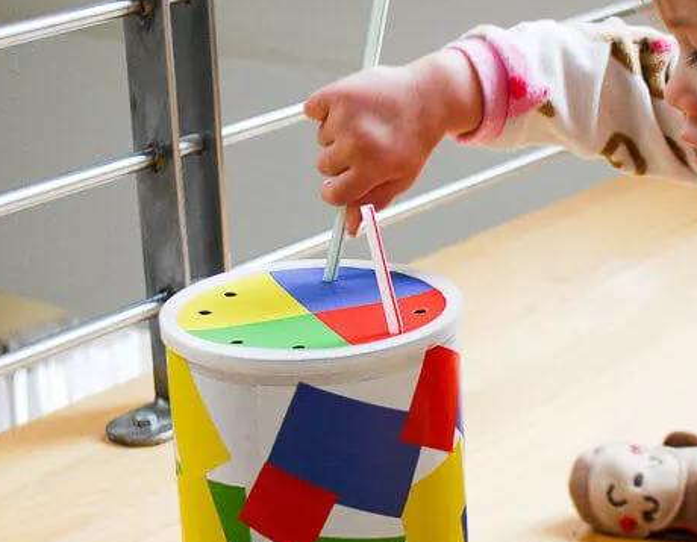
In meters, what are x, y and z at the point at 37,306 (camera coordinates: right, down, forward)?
(-0.62, 0.07, 3.70)

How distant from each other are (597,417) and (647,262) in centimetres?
40

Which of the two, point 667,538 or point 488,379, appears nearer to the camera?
point 667,538

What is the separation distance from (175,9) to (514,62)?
0.48 m

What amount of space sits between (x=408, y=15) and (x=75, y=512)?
1565mm

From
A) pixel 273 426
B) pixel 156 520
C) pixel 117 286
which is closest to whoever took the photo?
pixel 273 426

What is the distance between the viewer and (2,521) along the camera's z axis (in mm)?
1348

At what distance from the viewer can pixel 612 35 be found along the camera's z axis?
3.63ft

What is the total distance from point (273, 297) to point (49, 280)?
8.11ft

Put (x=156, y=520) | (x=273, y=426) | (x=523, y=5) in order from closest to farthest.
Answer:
(x=273, y=426), (x=156, y=520), (x=523, y=5)

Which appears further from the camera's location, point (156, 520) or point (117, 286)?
point (117, 286)

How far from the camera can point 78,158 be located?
10.5ft

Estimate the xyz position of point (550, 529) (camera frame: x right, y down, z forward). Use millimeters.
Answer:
(145, 185, 1287)

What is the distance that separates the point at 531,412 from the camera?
1486 mm

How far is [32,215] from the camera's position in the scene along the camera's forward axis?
330cm

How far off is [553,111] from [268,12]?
1.87 m

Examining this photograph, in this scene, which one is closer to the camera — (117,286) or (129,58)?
(129,58)

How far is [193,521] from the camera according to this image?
2.94ft

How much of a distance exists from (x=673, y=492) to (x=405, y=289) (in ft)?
1.32

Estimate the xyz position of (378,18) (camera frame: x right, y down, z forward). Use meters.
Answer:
(0.02, -0.13, 0.93)

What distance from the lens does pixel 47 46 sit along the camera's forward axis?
10.4 ft

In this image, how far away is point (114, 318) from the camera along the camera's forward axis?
4.93 feet

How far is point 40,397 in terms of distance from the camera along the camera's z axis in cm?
377
